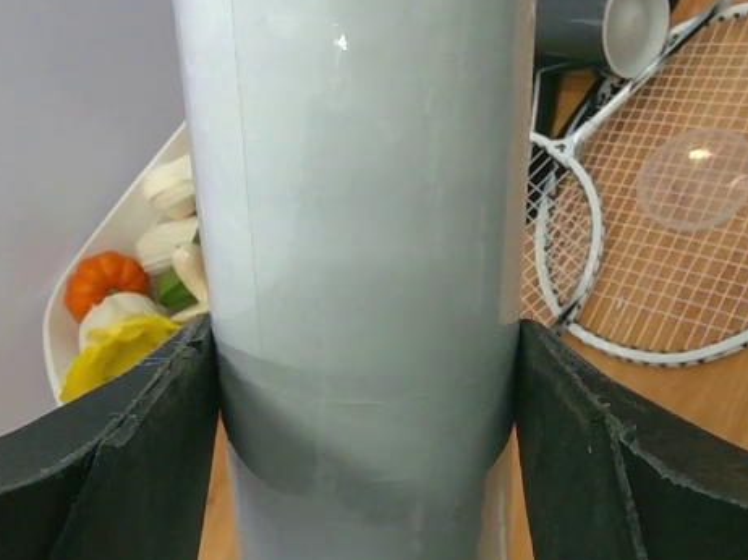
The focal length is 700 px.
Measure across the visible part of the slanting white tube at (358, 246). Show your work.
Real span ≈ 5.4 cm
Edge pixels: (203, 246), (520, 246)
Span in pixels = 520 - 203 = 317 px
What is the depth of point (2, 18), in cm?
63.5
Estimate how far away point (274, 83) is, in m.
0.100
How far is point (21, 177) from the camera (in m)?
0.667
